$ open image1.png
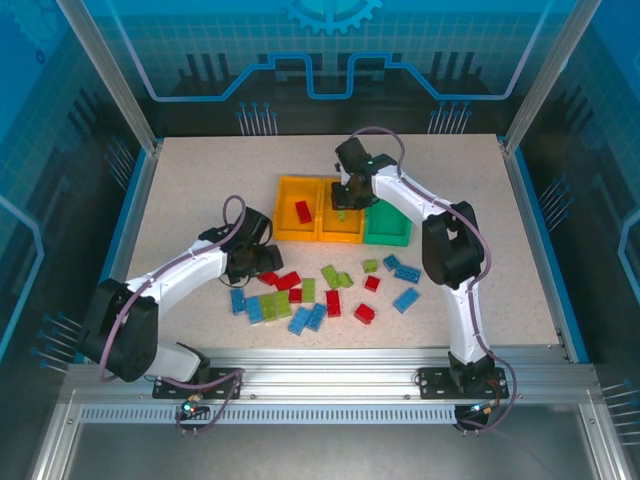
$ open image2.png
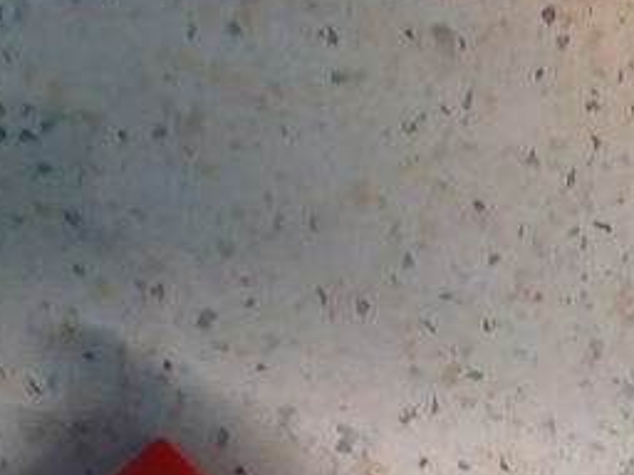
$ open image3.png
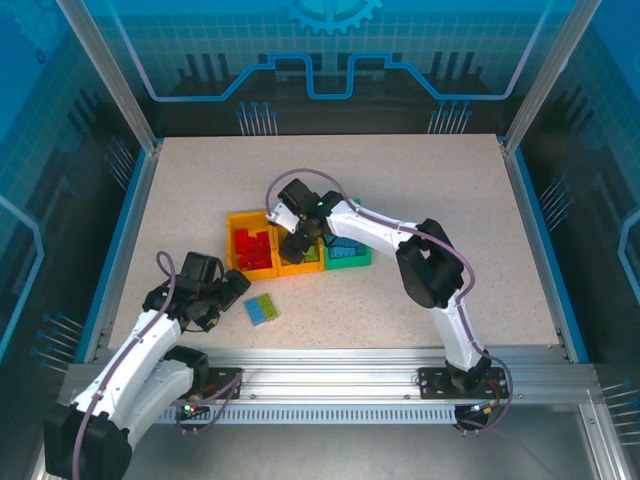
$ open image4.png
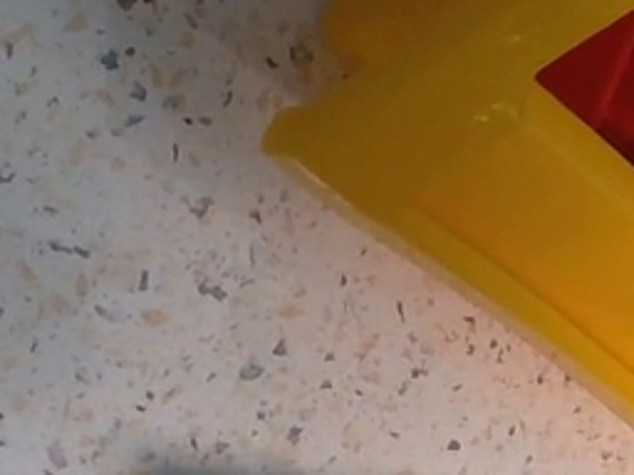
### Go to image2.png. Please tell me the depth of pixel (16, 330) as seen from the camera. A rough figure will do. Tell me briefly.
The camera is separated from pixel (16, 330) by 0.13 m.

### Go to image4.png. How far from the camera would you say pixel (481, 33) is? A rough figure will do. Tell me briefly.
Along the camera's viewing axis, pixel (481, 33) is 0.10 m out.

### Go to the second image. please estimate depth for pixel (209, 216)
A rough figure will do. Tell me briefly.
Seen from the camera, pixel (209, 216) lies at a depth of 0.14 m.

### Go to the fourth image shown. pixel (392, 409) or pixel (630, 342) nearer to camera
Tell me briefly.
Measured from the camera, the closer of pixel (392, 409) and pixel (630, 342) is pixel (630, 342).

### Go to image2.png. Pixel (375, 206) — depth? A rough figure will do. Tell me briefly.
From the lens, pixel (375, 206) is about 0.15 m away.

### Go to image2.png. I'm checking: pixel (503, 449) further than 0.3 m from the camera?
no

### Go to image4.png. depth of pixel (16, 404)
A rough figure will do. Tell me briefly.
Along the camera's viewing axis, pixel (16, 404) is 0.13 m out.

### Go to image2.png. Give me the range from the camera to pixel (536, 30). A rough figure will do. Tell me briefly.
From where the picture was taken, pixel (536, 30) is about 0.16 m away.

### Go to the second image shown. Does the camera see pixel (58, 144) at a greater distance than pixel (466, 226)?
no

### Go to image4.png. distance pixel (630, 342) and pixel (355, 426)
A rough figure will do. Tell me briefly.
Measured in 3D, the distance from pixel (630, 342) to pixel (355, 426) is 0.05 m.

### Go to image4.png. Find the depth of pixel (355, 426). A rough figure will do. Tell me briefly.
Pixel (355, 426) sits 0.17 m from the camera.

